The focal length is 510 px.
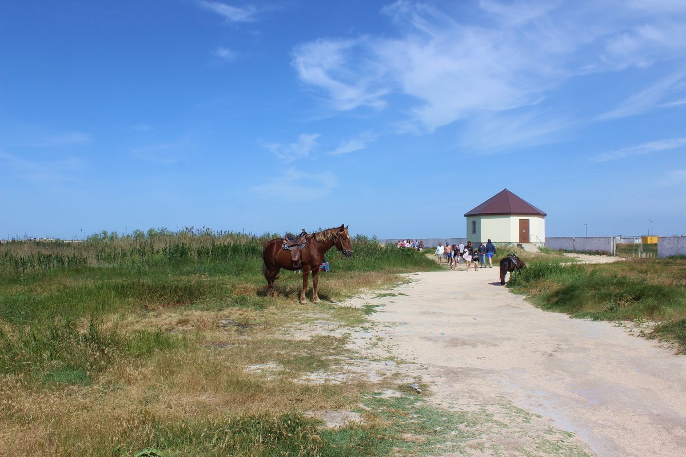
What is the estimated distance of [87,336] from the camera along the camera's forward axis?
272 inches

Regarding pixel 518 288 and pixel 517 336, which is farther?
pixel 518 288

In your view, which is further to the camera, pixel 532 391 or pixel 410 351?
pixel 410 351

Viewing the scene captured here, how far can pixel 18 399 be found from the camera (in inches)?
187

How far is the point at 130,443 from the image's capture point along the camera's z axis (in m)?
3.94

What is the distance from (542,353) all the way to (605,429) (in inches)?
134

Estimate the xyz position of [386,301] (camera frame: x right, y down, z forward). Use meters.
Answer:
(1.24, 2.07, 14.58)

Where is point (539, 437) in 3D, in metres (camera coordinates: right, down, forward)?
(1.71, 1.82, 4.48)

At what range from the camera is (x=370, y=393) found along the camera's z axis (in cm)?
562

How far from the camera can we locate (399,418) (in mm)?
4820

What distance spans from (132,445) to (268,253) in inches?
389

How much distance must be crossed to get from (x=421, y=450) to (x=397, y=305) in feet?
31.6

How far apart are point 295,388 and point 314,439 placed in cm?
162

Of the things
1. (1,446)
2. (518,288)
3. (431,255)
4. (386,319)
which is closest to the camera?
(1,446)

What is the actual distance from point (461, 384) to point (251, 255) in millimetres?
19146

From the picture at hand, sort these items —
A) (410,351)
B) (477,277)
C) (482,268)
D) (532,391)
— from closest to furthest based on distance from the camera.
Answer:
(532,391)
(410,351)
(477,277)
(482,268)

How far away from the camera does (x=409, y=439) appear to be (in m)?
4.32

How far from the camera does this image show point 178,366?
6.12m

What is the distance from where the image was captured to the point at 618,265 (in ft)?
77.8

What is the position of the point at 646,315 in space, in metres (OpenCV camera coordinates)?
(6.07, 1.74, 10.27)

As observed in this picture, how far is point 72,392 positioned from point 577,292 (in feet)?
37.2

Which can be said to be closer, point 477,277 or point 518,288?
point 518,288

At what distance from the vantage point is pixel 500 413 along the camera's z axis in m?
5.08
